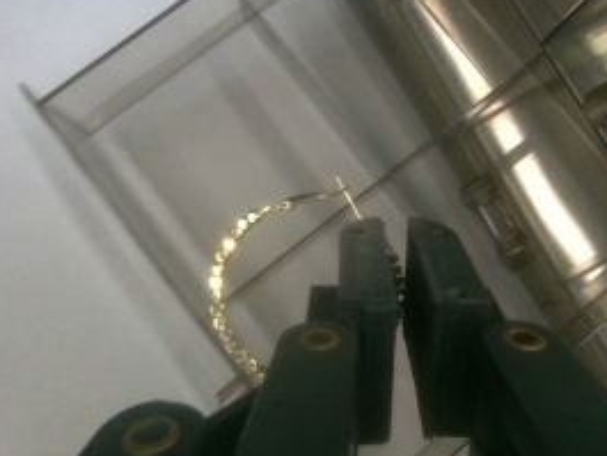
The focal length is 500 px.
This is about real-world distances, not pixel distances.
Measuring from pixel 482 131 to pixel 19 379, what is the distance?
0.554ft

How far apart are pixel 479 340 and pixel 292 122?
0.137 metres

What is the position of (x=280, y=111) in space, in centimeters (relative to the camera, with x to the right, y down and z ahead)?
(-0.8, -4.5, 19.2)

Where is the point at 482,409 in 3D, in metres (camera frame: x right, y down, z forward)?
(0.026, 0.026, 0.070)

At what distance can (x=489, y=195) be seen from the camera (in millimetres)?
179

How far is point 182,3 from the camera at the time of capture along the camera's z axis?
19.7 centimetres

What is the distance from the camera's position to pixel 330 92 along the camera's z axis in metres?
0.197

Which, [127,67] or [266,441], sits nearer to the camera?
[266,441]

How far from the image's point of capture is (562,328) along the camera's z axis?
0.588 ft

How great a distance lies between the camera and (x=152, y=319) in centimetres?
17.0

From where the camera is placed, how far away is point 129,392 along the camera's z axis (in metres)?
0.164

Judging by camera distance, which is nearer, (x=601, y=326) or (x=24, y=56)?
(x=601, y=326)

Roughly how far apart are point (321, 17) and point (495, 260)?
12.1 centimetres

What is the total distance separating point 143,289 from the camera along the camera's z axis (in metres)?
0.172

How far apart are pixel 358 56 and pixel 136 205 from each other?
10.4 cm

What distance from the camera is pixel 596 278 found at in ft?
0.495

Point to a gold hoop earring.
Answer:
[218, 280]

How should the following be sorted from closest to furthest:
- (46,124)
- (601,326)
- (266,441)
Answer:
(266,441) → (601,326) → (46,124)
